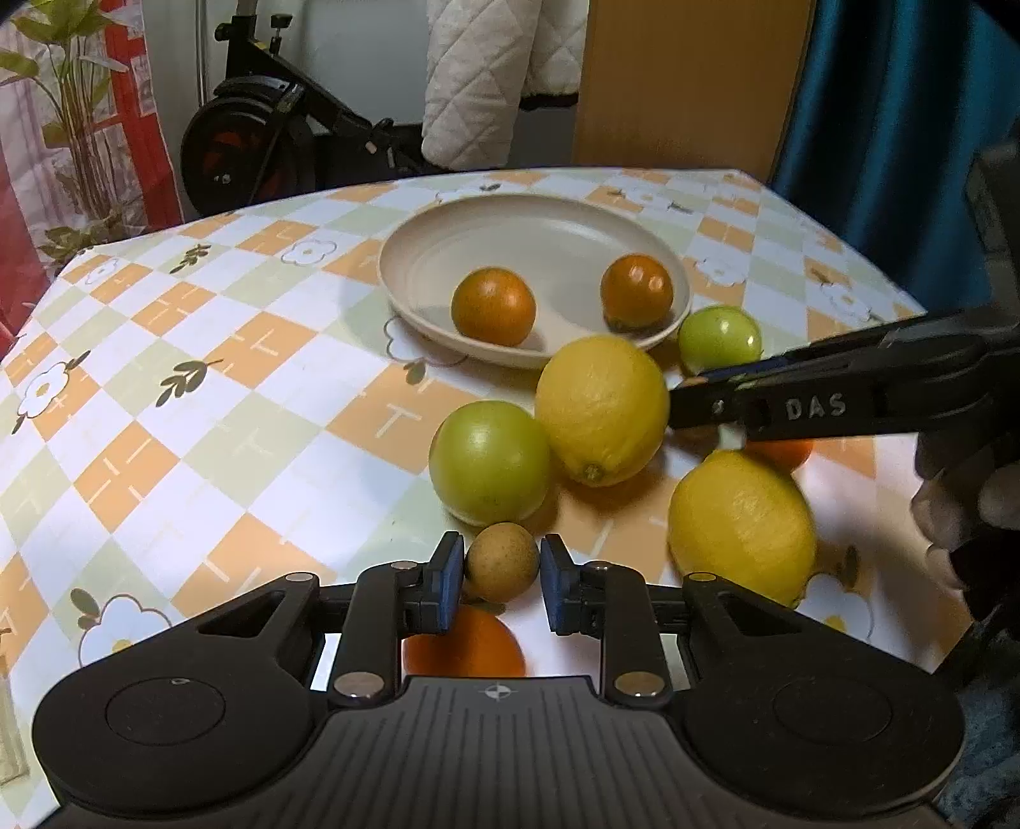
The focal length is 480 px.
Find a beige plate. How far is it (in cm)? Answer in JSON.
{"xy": [561, 245], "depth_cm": 33.2}
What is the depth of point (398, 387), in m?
0.243
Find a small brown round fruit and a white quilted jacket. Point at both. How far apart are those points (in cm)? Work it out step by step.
Small brown round fruit: at (494, 303), depth ≈ 22.9 cm
White quilted jacket: at (494, 53), depth ≈ 60.1 cm
Offset across the image ≈ 56.0 cm
Depth offset = 60.1 - 22.9 = 37.2 cm
Distance = sqrt(offset across the image^2 + depth offset^2) = sqrt(56.0^2 + 37.2^2) = 67.2 cm
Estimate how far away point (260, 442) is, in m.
0.215
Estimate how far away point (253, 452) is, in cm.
21.1
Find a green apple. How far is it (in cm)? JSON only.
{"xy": [720, 335], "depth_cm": 22.5}
